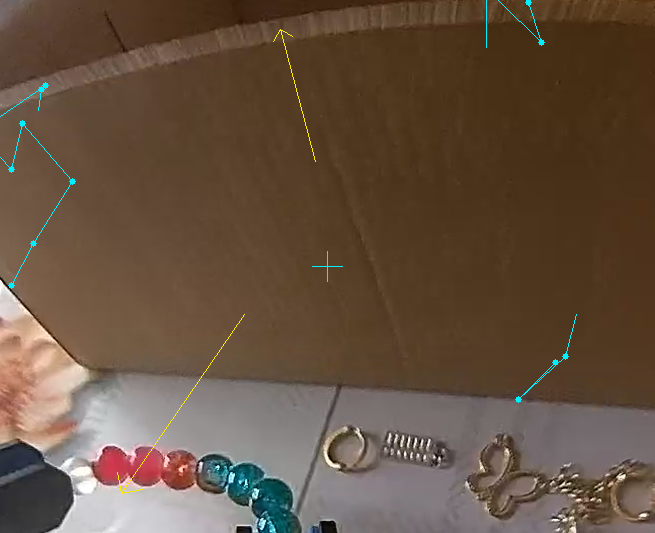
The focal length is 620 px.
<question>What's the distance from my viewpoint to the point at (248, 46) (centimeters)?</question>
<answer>10.9</answer>
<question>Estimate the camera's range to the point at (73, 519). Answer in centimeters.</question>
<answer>16.9</answer>
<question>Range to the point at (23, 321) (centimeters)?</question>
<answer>24.4</answer>
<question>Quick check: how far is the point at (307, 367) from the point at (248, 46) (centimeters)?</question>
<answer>9.8</answer>
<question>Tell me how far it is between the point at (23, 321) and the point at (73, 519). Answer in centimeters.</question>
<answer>10.7</answer>
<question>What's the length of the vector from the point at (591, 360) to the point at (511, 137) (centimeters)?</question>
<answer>6.6</answer>
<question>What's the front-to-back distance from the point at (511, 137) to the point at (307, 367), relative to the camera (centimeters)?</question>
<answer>7.0</answer>
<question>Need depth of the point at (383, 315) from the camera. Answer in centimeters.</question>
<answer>15.3</answer>
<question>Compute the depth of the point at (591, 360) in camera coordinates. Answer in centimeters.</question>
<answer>14.2</answer>
